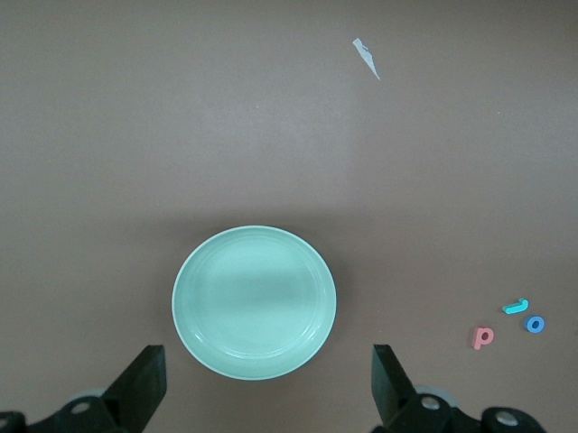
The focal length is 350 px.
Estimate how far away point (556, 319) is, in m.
0.489
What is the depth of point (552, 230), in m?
0.468
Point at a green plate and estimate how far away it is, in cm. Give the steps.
Position in the image: (254, 293)
Opposite edges: (172, 302), (335, 302)
Apparent size = 335 - 172 = 163 px
Physical size ~ 19.6 cm
Depth = focal length * physical size / apparent size = 350 * 19.6 / 163 = 42.1 cm
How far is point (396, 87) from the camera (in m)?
0.423
